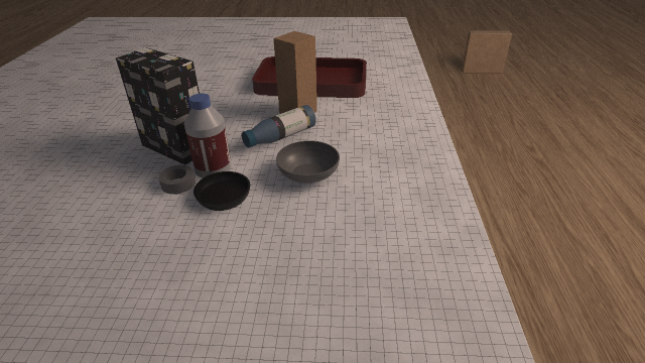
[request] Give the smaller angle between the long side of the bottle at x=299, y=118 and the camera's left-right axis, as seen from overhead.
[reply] approximately 39°
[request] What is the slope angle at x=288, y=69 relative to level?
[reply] approximately 90°
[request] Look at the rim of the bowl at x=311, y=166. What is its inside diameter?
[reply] approximately 3.9 in
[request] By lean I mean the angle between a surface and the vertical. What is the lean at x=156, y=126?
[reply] approximately 0°
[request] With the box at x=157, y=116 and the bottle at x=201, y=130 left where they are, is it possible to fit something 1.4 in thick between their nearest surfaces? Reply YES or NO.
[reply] NO
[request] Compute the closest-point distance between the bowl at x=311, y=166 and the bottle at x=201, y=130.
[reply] approximately 3.2 in
